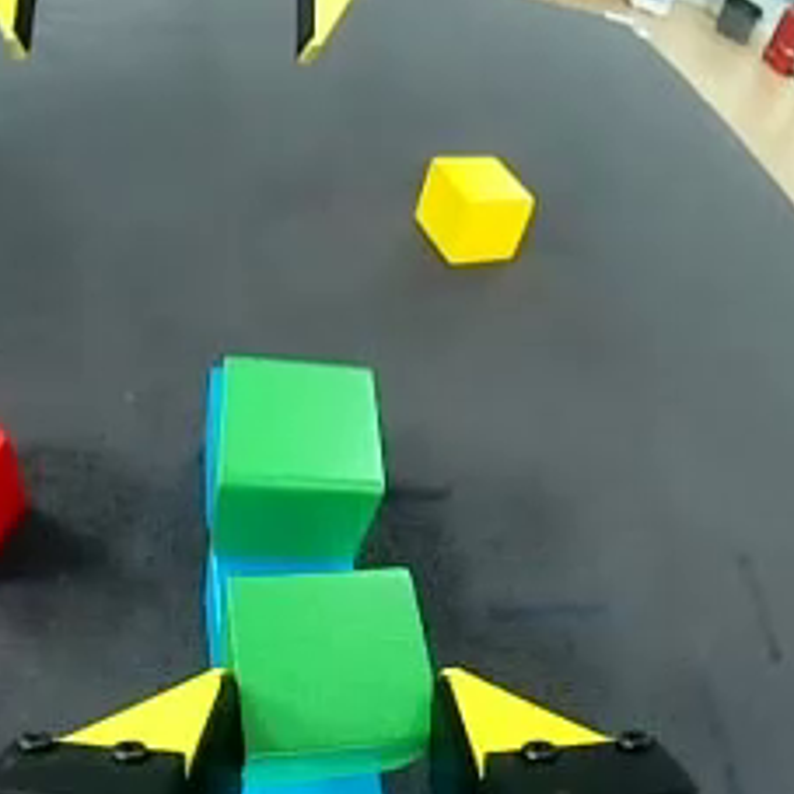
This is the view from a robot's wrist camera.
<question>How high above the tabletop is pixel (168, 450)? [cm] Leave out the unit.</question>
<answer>0.0</answer>
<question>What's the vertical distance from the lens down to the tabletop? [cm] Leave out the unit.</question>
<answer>16.5</answer>
